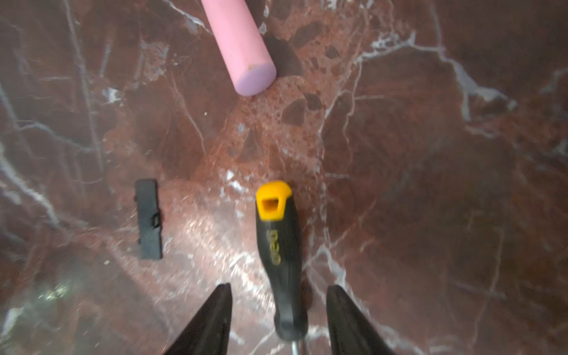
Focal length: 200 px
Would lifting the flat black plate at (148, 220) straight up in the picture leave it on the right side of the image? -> No
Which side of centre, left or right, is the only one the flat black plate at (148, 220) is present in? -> Left
